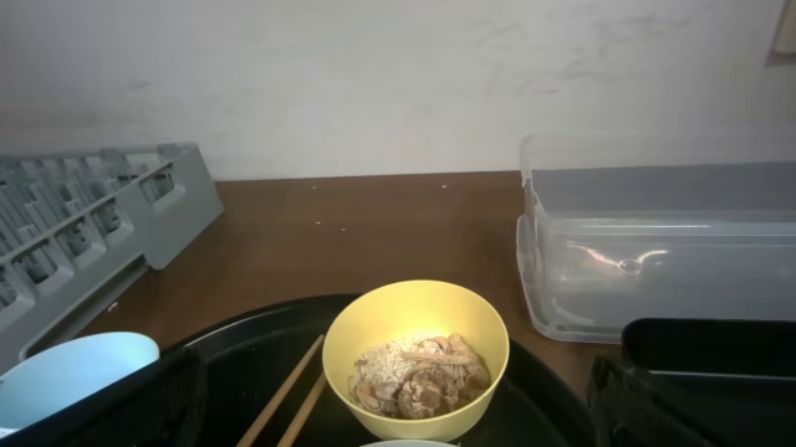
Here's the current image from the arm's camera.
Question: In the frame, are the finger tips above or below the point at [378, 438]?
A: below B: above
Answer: B

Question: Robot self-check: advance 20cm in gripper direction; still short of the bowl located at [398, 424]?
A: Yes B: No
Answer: B

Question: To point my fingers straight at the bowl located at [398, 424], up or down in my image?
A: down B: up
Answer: A

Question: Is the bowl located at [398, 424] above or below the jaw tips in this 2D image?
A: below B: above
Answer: A

